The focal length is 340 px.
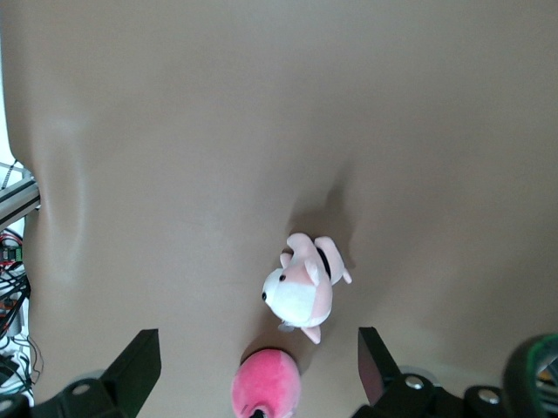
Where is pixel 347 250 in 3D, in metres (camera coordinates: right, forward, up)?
(0.130, 0.663, -0.079)

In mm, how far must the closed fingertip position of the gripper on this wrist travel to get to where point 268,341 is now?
685

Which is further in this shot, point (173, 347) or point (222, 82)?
point (173, 347)

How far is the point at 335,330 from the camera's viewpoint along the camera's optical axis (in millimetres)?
771

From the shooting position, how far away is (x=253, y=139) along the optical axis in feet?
1.86

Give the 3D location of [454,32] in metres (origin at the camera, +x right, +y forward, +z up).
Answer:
(0.247, 0.475, 0.253)

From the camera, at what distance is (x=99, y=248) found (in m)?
0.69

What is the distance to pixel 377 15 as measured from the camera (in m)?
0.47

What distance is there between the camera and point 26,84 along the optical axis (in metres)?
0.54

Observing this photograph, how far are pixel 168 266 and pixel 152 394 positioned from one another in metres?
0.47

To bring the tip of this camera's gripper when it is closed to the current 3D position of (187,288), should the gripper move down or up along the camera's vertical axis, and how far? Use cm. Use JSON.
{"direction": "down", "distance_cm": 11.0}

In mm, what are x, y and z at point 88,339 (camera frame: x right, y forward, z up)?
(-478, 829, -320)

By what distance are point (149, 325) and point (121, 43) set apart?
603mm

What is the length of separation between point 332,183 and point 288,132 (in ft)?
0.39

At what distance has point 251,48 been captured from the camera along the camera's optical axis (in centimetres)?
49.8

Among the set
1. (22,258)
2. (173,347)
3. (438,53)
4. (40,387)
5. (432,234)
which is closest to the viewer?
(438,53)

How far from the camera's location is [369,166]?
1.896 feet

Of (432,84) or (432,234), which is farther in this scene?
(432,234)

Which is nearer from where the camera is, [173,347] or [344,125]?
[344,125]

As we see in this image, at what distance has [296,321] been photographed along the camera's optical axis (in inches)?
20.74

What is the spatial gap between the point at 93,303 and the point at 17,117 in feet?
1.39

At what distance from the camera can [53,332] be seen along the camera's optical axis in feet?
2.70

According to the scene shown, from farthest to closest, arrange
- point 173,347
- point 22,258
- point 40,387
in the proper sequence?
point 40,387 > point 173,347 > point 22,258

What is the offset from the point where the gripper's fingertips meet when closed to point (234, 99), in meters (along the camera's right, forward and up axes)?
(-0.063, 0.372, 0.236)

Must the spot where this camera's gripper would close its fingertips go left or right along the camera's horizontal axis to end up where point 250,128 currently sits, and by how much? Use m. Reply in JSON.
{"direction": "left", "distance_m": 0.039}

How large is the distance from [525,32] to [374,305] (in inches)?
21.36

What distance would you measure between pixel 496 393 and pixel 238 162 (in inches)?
20.66
